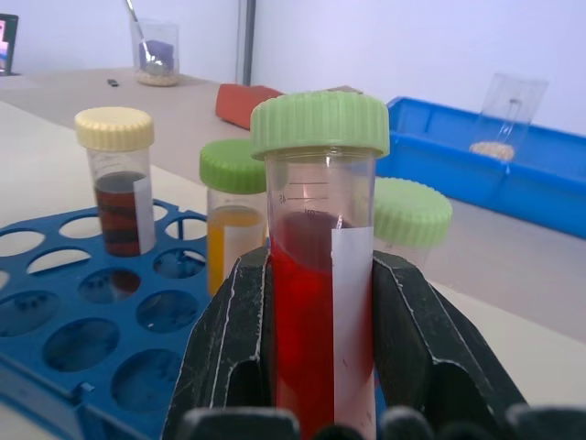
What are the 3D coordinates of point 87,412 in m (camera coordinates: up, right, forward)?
(-0.064, -0.067, 0.119)

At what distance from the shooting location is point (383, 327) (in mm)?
77

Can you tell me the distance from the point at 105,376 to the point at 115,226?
76mm

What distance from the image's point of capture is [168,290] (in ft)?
0.56

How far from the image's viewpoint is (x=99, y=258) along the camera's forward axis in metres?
0.18

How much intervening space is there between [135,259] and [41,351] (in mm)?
61

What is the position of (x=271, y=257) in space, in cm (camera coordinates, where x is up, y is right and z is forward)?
(-0.9, -0.4, 8.5)

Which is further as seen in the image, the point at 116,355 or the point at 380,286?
the point at 116,355

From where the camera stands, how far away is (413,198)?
137mm

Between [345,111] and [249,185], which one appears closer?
[345,111]

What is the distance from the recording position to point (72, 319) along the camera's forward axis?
0.480 ft

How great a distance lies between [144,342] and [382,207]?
0.344 feet

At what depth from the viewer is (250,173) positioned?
0.461 feet

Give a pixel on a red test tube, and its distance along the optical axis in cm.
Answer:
[318, 302], 7.8 cm

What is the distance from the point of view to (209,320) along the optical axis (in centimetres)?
6.7

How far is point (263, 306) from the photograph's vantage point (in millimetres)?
67

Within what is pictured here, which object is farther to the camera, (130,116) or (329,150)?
(130,116)

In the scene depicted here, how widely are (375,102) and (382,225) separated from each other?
0.06 meters
